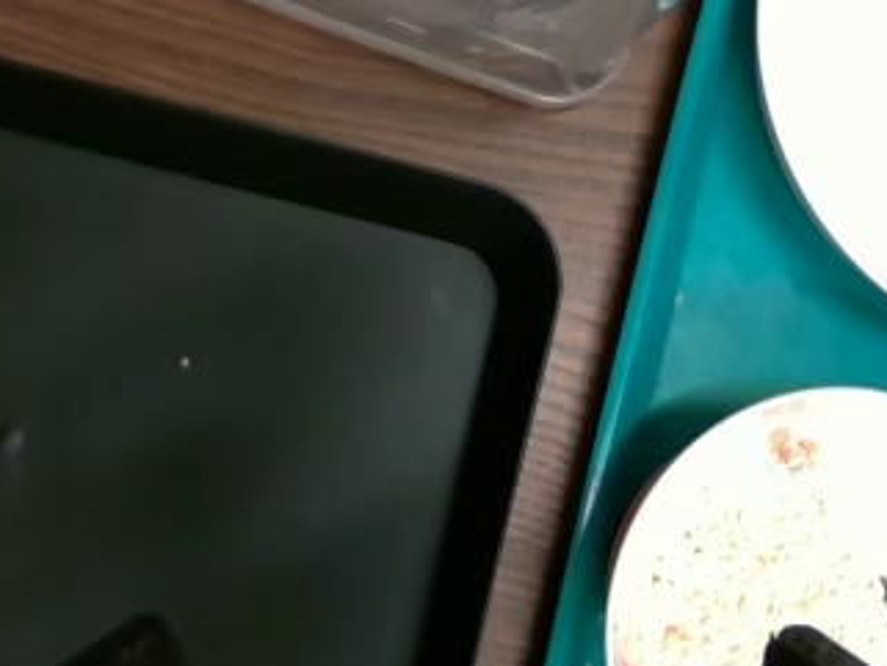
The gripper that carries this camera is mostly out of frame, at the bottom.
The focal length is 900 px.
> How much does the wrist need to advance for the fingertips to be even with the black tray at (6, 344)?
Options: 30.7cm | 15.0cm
15.0cm
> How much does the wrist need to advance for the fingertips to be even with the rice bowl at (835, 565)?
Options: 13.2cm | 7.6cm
13.2cm
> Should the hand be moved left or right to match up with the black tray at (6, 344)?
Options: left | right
left
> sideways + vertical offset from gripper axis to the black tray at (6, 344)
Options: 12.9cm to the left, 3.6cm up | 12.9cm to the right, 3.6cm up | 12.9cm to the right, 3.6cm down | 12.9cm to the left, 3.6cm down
12.9cm to the left, 3.6cm down
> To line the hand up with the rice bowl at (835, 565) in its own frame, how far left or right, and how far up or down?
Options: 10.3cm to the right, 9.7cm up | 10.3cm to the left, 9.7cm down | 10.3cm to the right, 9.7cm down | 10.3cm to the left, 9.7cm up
10.3cm to the right, 9.7cm down
